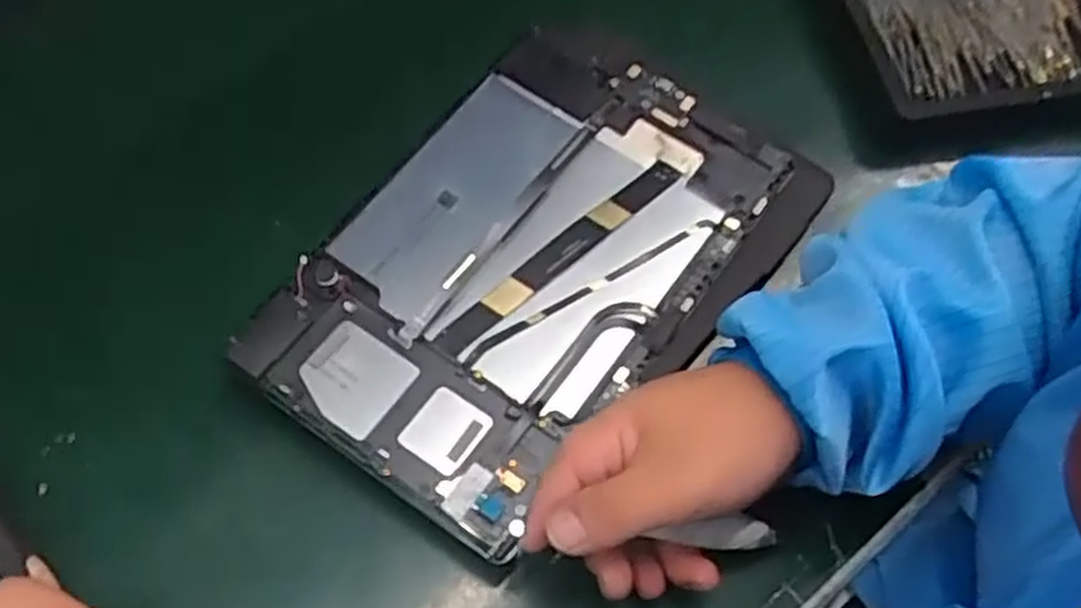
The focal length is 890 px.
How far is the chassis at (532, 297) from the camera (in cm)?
39.5
